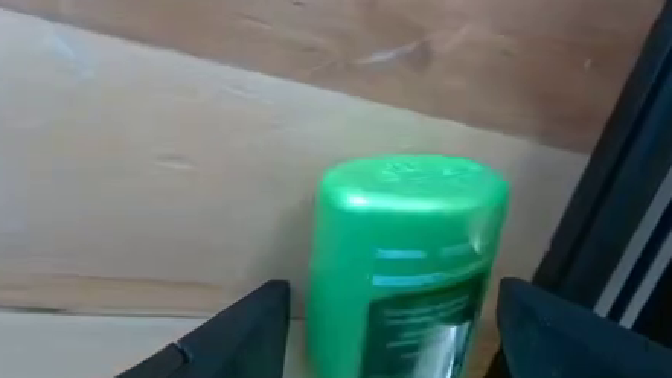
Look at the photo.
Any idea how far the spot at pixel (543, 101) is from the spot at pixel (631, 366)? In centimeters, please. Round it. 7cm
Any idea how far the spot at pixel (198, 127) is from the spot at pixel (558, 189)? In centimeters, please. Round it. 9cm
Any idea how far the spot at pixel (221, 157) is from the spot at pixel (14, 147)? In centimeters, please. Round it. 3cm
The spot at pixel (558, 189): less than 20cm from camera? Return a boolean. true
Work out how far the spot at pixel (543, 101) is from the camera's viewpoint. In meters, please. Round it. 0.11m
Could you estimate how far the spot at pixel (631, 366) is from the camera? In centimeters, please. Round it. 6cm
